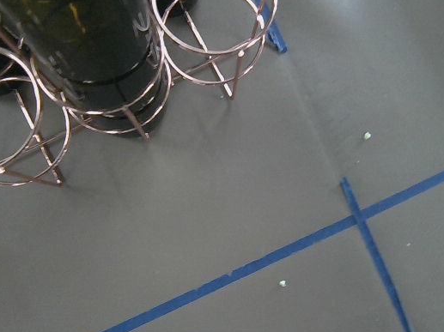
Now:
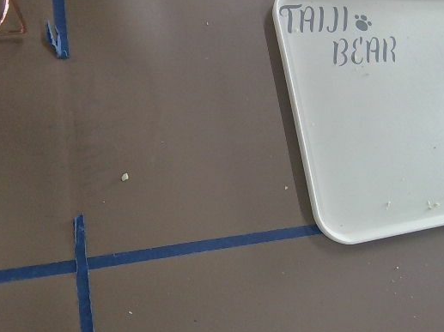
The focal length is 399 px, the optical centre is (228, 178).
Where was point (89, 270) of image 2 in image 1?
[366, 220]
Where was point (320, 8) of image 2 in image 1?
out of view
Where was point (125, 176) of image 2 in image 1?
[367, 135]
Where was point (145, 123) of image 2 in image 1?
[366, 86]
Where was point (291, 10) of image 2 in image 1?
out of view
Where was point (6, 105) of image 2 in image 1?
[257, 106]
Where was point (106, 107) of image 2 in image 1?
[331, 82]
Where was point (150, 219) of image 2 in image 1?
[398, 165]
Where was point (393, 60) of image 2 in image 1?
out of view
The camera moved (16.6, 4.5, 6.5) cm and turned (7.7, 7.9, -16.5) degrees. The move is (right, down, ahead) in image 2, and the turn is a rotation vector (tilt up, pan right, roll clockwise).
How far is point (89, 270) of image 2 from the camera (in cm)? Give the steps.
Same point in image 1: (366, 220)
Lens distortion: small
With the camera's turn undone = (366, 220) rotated by (-7.7, -7.9, 16.5) degrees = (286, 302)
Disparity in x = 286 - 89 = 197 px
Pixels from centre = 286 - 228 = 58 px
Depth = (focal length * move right - pixels from centre * move ahead) / disparity = (399 * 16.6 - 58 * 6.5) / 197 = (6623.4 - 377) / 197 = 6246.4 / 197 = 31.7 cm
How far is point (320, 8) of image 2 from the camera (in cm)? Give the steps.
Same point in image 1: out of view, so can't triangulate
Estimated depth: about 42.0 cm
